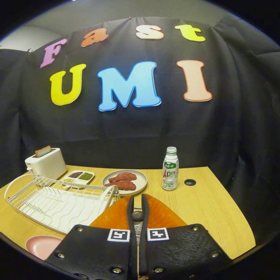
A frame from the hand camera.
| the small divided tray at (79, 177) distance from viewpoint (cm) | 56.0 |
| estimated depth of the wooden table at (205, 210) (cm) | 30.9 |
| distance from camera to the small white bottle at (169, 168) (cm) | 42.5 |
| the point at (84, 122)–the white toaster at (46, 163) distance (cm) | 34.8 |
